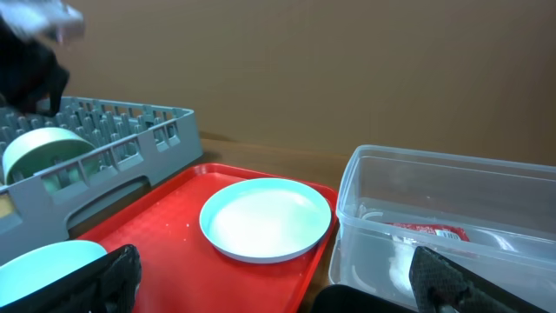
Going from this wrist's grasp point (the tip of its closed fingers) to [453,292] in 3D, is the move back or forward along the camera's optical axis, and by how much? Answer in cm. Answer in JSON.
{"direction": "back", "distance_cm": 2.2}

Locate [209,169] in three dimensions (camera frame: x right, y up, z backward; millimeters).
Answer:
(-129, -28, -556)

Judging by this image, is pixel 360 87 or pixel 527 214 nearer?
pixel 527 214

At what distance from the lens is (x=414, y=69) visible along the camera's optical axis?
0.499 metres

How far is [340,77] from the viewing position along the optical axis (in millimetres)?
552

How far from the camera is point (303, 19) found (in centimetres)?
53.4

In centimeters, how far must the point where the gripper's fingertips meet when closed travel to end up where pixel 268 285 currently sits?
24.2

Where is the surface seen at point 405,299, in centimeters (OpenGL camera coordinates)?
(12.4, -13.7, -26.7)

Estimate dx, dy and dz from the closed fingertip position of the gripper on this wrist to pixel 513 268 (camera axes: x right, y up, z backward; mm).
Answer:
(180, -50, -116)

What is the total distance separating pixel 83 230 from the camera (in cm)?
40.3

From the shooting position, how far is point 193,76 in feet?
2.227

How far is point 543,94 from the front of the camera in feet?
1.468

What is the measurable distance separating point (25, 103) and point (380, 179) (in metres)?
0.426

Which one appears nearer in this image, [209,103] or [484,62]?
[484,62]

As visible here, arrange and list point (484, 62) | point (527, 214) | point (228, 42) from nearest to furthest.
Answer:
point (527, 214) < point (484, 62) < point (228, 42)

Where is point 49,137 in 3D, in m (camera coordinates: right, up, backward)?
(-0.321, 0.025, -0.397)

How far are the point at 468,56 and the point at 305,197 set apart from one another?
358mm

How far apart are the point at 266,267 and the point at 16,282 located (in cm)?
25.7

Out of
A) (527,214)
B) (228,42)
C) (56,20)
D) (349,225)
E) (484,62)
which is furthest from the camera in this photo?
(228,42)

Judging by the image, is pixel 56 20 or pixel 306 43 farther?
pixel 306 43

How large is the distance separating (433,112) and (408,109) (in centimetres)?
4.2

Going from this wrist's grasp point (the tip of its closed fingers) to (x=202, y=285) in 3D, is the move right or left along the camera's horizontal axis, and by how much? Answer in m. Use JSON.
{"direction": "left", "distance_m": 0.081}

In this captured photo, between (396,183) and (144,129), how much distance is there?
1.876ft

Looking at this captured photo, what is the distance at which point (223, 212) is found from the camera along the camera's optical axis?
431 mm

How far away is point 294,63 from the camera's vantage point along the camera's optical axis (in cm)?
57.6

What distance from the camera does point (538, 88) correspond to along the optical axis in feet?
1.466

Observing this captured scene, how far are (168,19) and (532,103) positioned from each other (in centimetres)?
72.6
